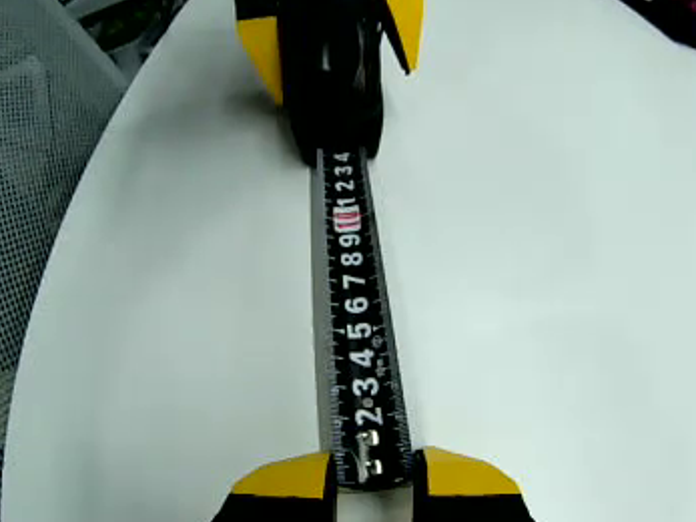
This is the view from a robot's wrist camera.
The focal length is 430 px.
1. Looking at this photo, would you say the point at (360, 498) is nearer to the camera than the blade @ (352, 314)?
yep
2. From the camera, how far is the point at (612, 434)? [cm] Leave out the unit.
12.1
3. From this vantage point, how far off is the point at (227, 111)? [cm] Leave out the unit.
24.3
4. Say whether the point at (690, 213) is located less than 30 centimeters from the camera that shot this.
yep
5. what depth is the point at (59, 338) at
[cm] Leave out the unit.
15.8
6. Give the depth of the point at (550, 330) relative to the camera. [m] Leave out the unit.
0.146
